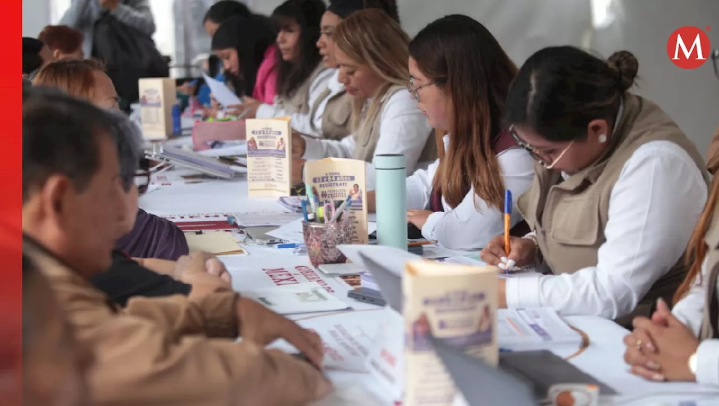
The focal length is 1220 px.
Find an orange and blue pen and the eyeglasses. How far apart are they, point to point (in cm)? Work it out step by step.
Orange and blue pen: at (507, 219), depth ≈ 270.7 cm
Eyeglasses: at (538, 152), depth ≈ 260.6 cm
Gap across the image ≈ 15.5 cm
Depth gap = 270.7 - 260.6 = 10.1 cm
Distance = √(gap across the image² + depth gap²) = √(15.5² + 10.1²) = 18.5 cm
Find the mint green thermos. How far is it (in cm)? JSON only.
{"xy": [391, 200], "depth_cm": 269.3}
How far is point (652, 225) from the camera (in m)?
2.44
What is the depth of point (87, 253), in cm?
185.2
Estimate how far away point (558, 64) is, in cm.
248.8
